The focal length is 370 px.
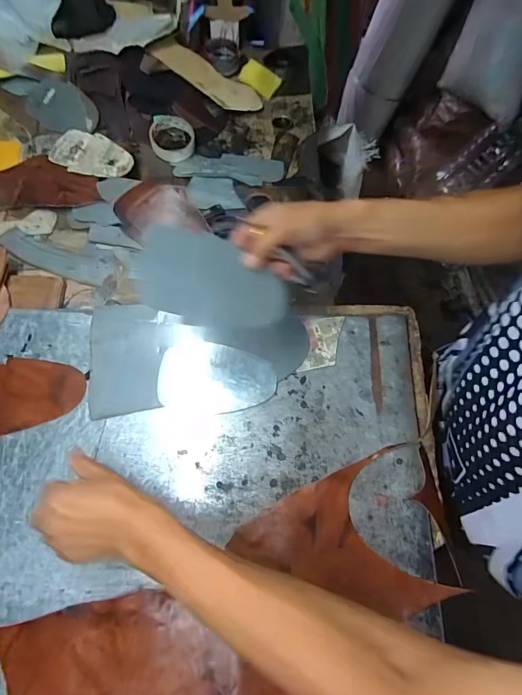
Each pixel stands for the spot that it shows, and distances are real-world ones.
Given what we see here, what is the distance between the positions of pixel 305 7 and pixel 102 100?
1.551 ft

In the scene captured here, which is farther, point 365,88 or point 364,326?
point 365,88

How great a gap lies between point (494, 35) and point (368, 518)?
171.1cm

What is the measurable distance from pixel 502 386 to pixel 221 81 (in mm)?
818

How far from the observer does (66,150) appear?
0.680 metres

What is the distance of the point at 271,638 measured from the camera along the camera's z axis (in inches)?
9.75

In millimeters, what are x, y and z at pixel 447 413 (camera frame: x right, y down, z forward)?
(222, 78, 434)

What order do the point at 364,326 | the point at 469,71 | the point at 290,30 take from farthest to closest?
the point at 469,71 > the point at 290,30 > the point at 364,326

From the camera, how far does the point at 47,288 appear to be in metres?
0.576

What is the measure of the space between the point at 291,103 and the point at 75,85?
45.0 cm

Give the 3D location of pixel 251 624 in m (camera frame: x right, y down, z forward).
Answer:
(-0.006, 0.194, 0.256)

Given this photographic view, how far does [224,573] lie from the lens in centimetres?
28.5

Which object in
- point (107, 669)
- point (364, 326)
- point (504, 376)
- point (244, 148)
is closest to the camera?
point (504, 376)

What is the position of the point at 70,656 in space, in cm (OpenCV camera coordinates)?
(-20.2, 32.8, 38.8)

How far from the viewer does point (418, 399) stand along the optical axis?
494 millimetres

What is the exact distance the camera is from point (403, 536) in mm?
430

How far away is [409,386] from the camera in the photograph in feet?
1.629

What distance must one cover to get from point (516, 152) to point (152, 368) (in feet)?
5.287

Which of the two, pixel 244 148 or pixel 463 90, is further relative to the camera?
pixel 463 90

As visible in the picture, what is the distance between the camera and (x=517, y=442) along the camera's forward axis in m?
0.309

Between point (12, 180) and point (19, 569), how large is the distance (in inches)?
24.30

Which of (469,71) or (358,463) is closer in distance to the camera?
(358,463)

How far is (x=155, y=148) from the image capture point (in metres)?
0.708
